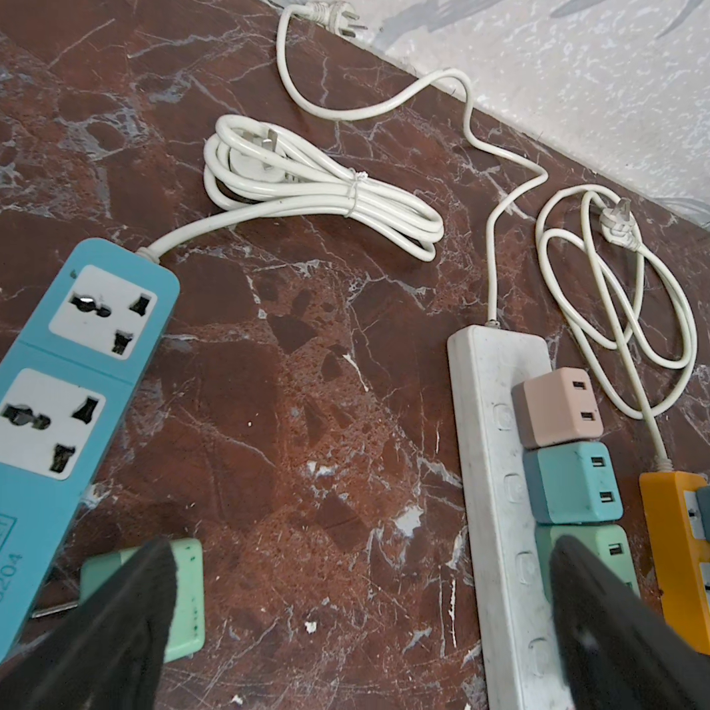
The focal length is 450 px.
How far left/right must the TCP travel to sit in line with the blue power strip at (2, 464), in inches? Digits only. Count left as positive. 5.3
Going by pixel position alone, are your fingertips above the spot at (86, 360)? no
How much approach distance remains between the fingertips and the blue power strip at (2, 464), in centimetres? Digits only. 6.8
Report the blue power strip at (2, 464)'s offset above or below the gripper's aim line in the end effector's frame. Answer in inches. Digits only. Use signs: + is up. -1.5
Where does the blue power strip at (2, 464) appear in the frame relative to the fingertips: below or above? above
